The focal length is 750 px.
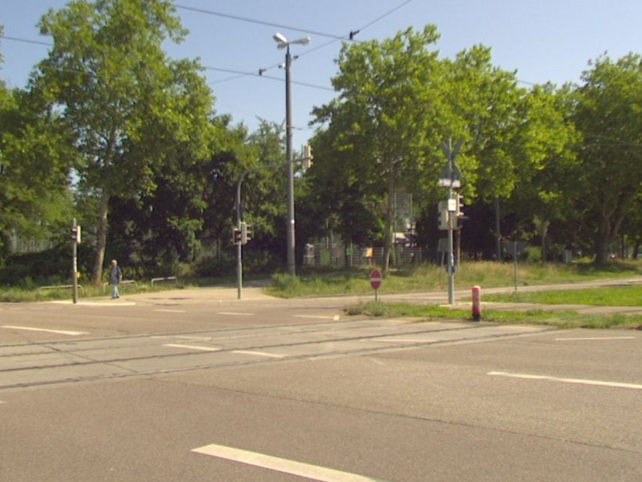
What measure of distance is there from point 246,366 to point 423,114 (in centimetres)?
3332

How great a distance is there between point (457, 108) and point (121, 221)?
65.7 feet

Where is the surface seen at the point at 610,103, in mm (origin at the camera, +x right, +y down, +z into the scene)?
(21997, -10212, 60366)

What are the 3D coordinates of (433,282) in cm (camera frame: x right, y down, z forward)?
(594, 216, 4109)

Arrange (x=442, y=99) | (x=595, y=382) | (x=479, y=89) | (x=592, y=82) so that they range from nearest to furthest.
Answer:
1. (x=595, y=382)
2. (x=442, y=99)
3. (x=479, y=89)
4. (x=592, y=82)

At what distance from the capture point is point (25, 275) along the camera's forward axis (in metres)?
40.8

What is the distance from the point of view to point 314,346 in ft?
42.7

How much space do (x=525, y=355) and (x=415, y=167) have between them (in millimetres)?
31702

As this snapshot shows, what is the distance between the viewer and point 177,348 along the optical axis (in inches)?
504

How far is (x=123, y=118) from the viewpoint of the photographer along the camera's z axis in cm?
3872

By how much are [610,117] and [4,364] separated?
184 feet

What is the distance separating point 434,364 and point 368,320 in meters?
8.35

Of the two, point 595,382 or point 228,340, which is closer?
point 595,382

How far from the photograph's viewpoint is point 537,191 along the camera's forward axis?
55.6 m

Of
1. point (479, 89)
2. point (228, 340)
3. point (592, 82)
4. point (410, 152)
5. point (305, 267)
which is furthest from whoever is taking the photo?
point (592, 82)

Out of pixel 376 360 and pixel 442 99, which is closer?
pixel 376 360

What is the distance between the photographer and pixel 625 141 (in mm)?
57401

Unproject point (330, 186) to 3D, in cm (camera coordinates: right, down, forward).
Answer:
(50, -360, 5158)

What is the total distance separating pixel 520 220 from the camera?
226ft

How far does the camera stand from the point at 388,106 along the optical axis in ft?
130

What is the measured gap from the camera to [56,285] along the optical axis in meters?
34.6

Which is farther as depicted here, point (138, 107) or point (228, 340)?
point (138, 107)

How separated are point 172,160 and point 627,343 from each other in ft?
91.3
